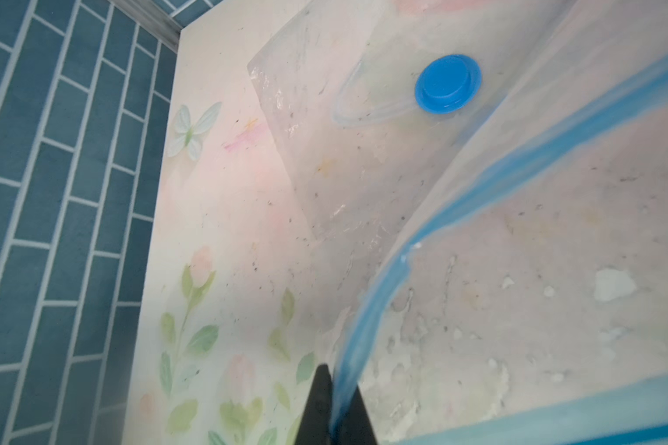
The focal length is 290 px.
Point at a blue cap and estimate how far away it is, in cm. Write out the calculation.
Location: (449, 80)
Opposite edges: (429, 65), (466, 103)
Size in the image = √((466 − 429)² + (103 − 65)²) = 53 px
Actual size ≈ 4.4 cm
Depth = focal length × actual size ÷ size in the image = 290 × 4.4 ÷ 53 = 24.1 cm
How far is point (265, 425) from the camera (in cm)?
25.7
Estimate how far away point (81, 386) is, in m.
0.36
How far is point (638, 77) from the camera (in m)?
0.20
